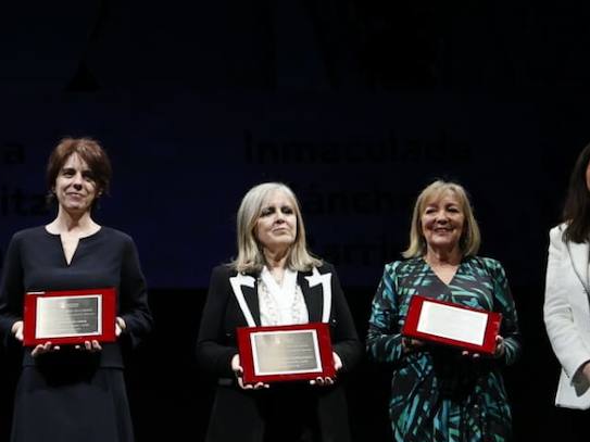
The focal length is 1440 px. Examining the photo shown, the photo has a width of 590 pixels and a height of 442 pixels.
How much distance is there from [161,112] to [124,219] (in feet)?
1.48

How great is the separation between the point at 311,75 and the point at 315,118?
0.57ft

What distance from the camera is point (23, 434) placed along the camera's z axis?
4.25 m

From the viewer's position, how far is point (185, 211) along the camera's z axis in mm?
5664

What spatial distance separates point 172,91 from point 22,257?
1474mm

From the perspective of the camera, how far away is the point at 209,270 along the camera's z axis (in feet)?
18.5

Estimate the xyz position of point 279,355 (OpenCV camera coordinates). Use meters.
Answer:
(-0.04, 0.39, 4.21)

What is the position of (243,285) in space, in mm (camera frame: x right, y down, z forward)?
(-157, 197, 4424)

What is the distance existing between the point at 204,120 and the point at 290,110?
13.5 inches

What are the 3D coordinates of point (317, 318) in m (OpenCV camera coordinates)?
(0.07, 0.30, 4.40)

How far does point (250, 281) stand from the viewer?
14.5ft

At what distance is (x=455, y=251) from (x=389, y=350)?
39 centimetres

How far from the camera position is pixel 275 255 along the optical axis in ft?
14.7

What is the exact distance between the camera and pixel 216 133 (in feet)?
18.7

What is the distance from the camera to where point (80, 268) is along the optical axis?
4.34m

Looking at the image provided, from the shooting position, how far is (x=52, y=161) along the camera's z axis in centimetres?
446

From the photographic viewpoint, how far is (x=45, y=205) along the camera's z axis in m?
5.59
